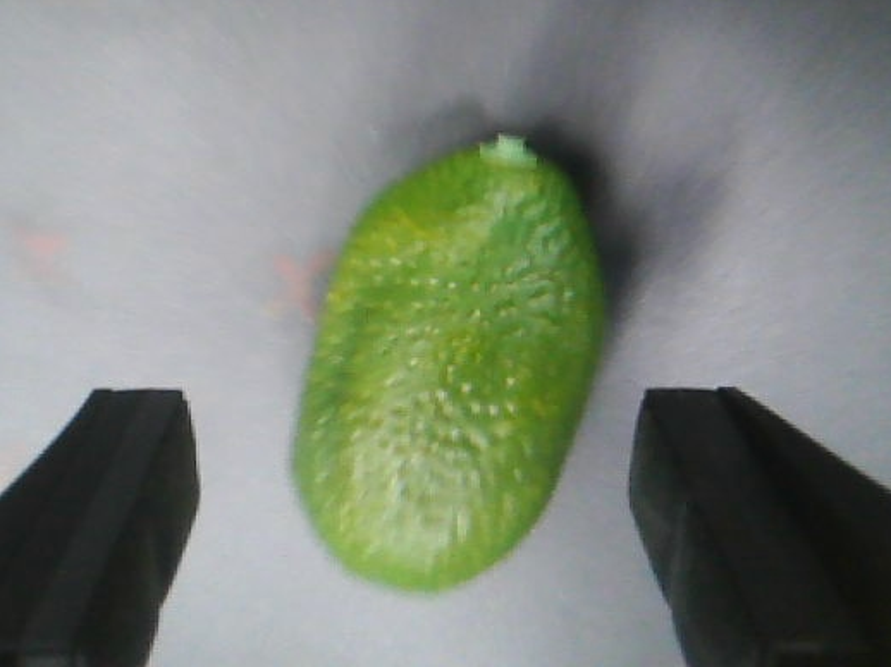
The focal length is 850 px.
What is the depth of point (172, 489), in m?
0.11
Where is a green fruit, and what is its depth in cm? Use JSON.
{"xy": [454, 358], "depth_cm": 13.4}
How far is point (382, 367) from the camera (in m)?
0.14
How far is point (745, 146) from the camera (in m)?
0.15
